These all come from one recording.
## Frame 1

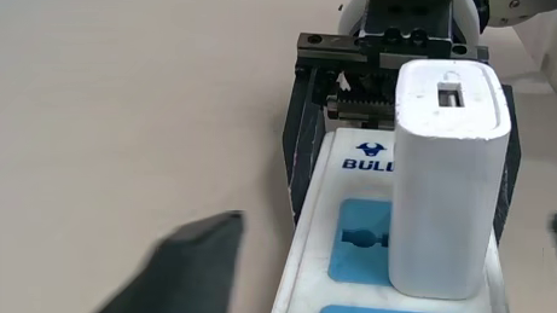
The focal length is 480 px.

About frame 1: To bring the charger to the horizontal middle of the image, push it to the left.
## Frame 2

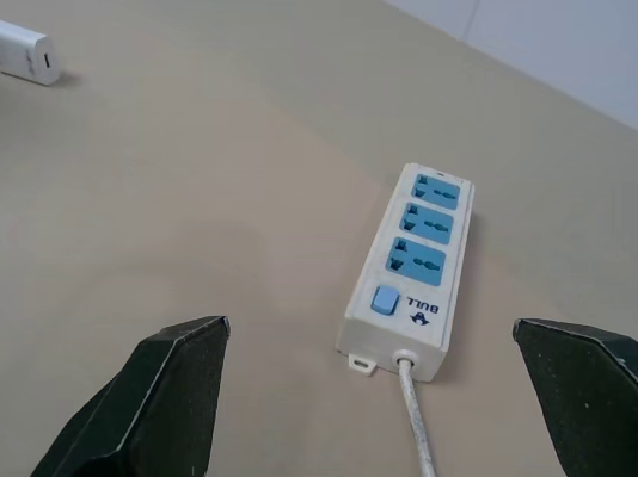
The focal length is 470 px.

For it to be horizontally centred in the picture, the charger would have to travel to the right.
